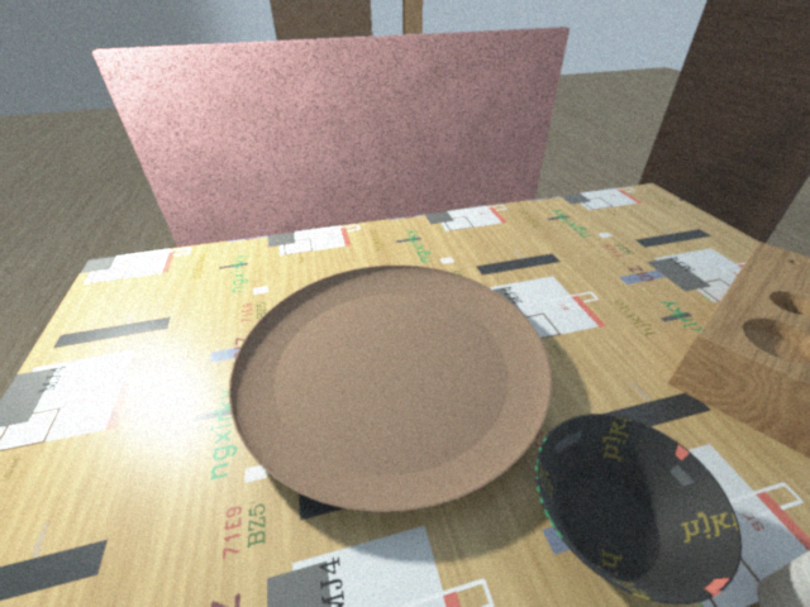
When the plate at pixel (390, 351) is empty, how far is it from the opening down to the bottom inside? 1.4 cm.
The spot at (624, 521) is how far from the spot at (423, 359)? 15.2 cm.
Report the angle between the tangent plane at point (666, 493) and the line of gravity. 29°.
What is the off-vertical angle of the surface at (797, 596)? 0°.
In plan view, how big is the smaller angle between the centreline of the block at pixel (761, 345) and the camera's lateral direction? 45°.
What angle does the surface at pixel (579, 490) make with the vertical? 89°.
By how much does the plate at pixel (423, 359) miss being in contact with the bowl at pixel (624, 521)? 1.5 cm.
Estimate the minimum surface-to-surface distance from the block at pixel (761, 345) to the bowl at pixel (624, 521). 7.8 cm.
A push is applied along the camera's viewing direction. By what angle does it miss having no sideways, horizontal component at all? 50°.
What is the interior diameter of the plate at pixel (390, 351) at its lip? 21.8 cm.
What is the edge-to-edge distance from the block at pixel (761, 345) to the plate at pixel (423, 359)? 8.5 cm.
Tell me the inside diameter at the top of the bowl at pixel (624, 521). 8.5 cm.
